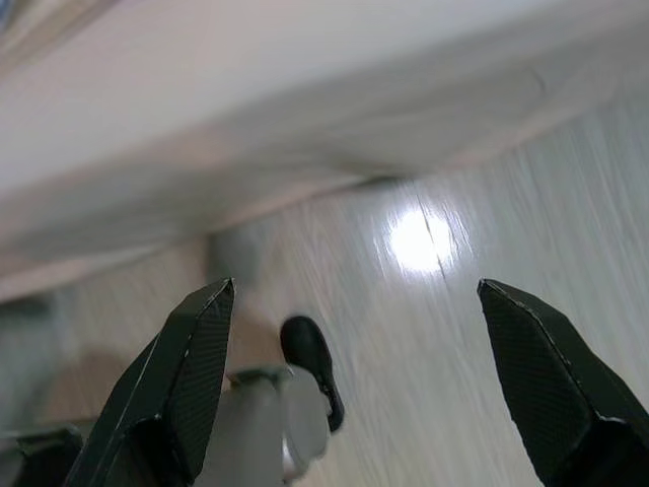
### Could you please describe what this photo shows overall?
The camera looks down past two black gripper fingers at a pale, shiny floor with a bright light reflected in it. A light-coloured cloth hangs across the top of the view. At the lower left there is a dark shoe beside some grey, rounded robot-like parts.

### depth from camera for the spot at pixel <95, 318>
0.672 m

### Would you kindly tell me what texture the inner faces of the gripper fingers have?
They have a fine, ridged texture.

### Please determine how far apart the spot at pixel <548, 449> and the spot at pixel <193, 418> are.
0.068 m

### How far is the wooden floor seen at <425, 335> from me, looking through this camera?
0.618 m

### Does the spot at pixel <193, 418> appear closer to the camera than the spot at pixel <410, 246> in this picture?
Yes

